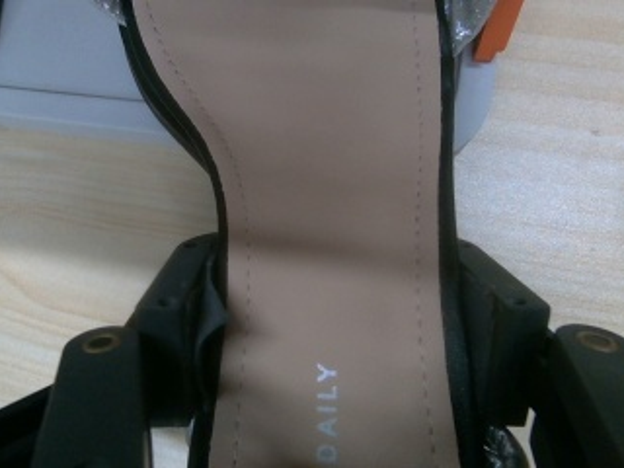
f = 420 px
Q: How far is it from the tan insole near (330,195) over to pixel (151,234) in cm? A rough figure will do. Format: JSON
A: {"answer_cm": 7}
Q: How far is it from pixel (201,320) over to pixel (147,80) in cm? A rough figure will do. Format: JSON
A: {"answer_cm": 5}
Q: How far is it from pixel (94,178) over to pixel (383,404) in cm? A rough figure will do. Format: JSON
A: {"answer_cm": 11}
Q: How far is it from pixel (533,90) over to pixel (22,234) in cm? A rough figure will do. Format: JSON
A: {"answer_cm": 16}
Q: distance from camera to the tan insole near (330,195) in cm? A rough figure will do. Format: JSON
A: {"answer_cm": 8}
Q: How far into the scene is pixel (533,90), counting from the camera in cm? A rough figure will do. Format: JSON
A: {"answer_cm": 13}
